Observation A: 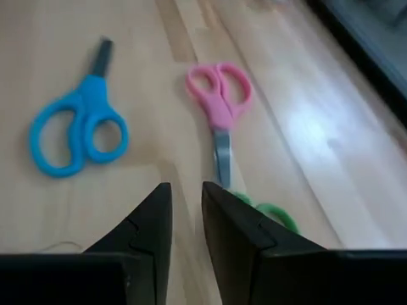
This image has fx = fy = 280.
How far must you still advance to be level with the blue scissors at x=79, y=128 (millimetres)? That'd be 78 mm.
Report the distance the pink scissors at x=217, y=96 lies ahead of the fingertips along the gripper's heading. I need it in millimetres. Estimated 127 mm.
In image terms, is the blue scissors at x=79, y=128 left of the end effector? Yes.
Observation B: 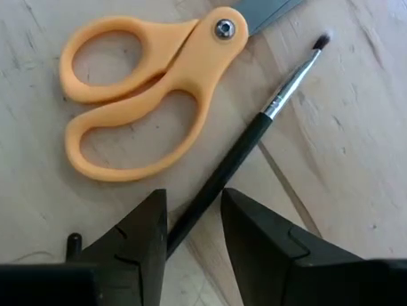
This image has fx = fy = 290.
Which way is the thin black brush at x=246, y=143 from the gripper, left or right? Right, judging by the image.
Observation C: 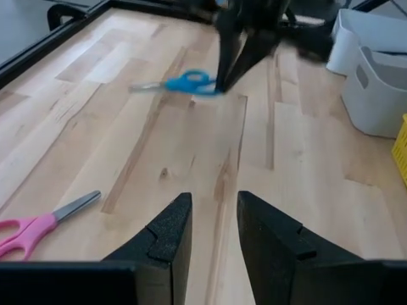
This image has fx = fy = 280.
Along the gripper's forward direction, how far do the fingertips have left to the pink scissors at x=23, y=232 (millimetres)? The pink scissors at x=23, y=232: 112 mm.
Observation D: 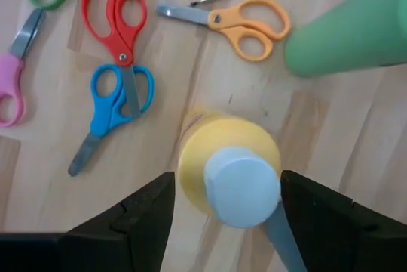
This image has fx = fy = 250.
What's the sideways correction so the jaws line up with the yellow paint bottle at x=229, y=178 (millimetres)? Roughly 2 mm left.
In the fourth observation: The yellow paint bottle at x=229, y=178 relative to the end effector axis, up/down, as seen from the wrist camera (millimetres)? Just 12 mm up.
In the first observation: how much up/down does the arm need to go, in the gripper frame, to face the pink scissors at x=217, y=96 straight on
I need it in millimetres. About 19 mm up.
